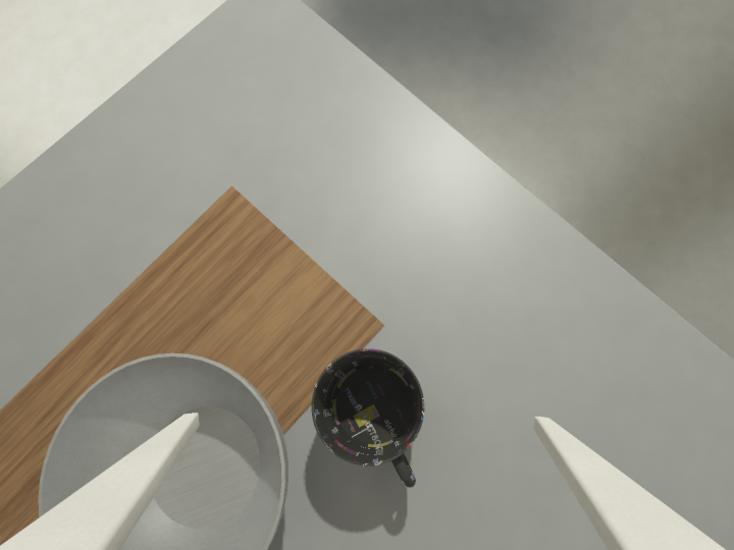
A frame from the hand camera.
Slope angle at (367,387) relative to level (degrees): 0
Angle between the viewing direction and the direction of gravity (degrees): 15
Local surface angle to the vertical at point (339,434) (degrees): 9
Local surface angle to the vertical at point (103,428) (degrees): 25
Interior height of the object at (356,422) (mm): 83
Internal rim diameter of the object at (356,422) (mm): 92
